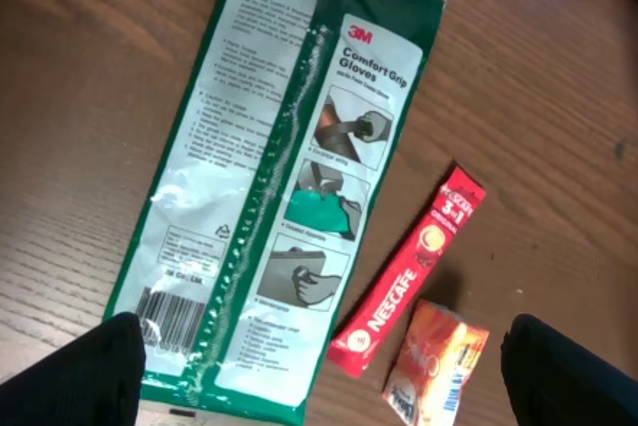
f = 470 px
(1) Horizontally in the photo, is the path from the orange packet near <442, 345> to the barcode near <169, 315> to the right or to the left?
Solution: Left.
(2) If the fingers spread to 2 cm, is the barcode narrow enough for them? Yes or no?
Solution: No.
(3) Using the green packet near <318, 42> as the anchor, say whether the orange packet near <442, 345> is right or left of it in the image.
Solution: Right.
